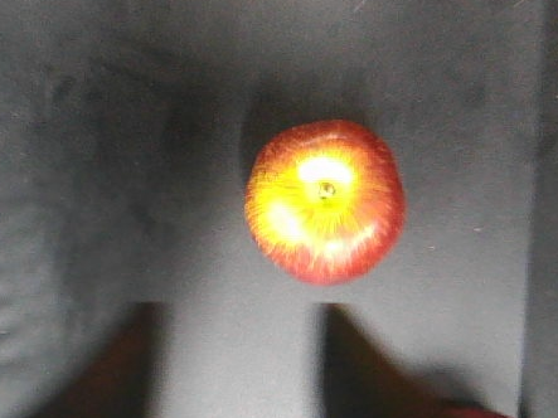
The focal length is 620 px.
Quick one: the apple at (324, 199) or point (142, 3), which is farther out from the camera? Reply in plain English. Between point (142, 3) and the apple at (324, 199), the one lying at greater depth is point (142, 3).
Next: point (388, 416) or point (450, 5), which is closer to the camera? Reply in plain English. Point (388, 416) and point (450, 5) differ in depth, and the closer of them is point (388, 416).
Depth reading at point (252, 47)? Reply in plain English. Judging by eye, point (252, 47) is 0.342 metres from the camera.
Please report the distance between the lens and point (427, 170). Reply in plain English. Point (427, 170) sits 0.342 metres from the camera.
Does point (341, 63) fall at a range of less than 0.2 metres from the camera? No
